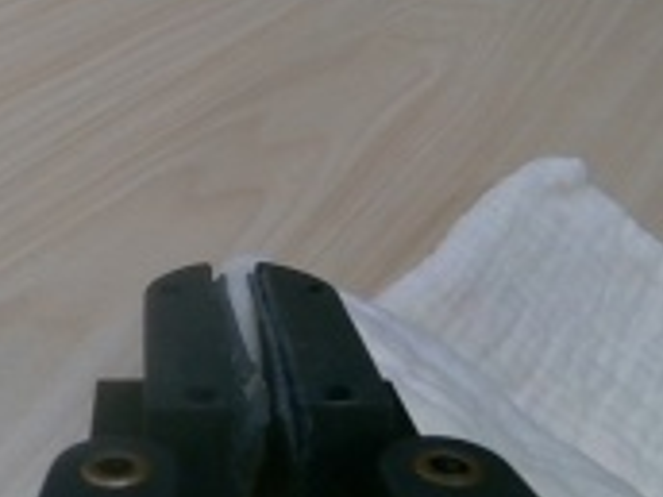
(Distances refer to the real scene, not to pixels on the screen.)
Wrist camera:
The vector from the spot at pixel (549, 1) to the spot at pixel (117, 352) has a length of 29.9 cm.
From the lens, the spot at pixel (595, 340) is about 28.3 cm away.
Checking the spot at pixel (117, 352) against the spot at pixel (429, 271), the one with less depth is the spot at pixel (117, 352).
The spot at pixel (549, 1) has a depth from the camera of 42.8 cm.
